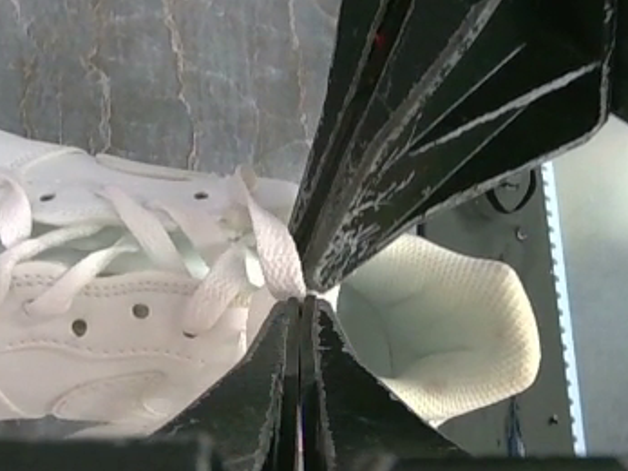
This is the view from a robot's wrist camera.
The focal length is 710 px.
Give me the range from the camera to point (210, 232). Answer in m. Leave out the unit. 0.178
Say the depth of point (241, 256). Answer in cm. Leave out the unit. 17.2
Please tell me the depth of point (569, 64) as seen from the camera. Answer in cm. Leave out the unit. 15.0
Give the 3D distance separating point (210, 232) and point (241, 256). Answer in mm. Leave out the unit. 12
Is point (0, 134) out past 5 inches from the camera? yep
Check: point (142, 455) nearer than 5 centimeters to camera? yep
